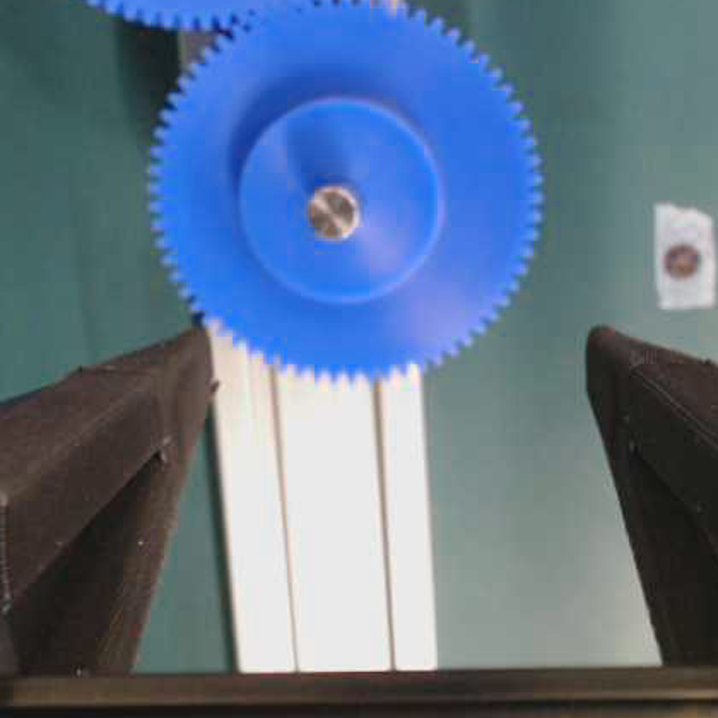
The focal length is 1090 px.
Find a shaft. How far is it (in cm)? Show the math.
Location: (334, 211)
Endpoints: (328, 187), (338, 238)
Apparent span = √((338 - 328)² + (238 - 187)²) = 52 px
Physical span ≈ 1.2 cm
Depth = focal length · physical span / apparent span = 1090 · 1.2 / 52 = 25.2 cm
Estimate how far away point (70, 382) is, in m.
0.134
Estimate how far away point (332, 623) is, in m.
0.342
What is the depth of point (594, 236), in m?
0.335
